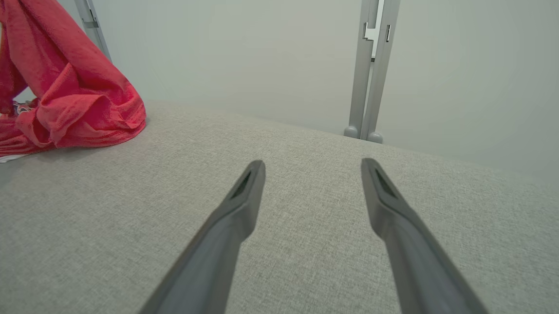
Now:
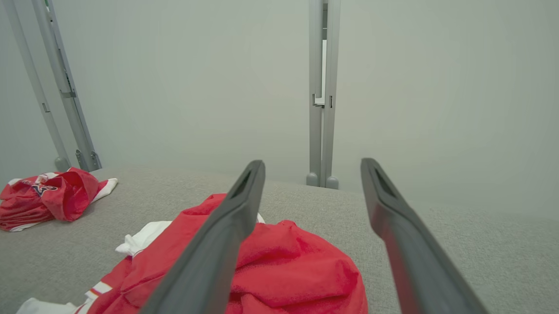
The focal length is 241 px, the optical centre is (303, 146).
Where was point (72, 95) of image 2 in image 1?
[94, 24]
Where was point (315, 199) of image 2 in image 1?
[364, 154]
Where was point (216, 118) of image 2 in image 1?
[244, 53]
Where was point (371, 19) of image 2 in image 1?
out of view
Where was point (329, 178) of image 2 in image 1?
[372, 134]
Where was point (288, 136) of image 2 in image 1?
[326, 78]
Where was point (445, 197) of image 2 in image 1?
[518, 168]
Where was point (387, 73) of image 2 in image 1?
out of view
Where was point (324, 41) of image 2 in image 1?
out of view
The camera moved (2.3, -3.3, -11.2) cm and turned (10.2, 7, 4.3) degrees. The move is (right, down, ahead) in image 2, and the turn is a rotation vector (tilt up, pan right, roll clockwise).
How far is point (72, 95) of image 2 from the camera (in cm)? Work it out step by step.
Same point in image 1: (94, 24)
Lens distortion: too large to triangulate
Estimated depth ≈ 95.0 cm
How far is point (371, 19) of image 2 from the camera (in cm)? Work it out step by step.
Same point in image 1: out of view, so can't triangulate
Estimated depth ≈ 60.8 cm
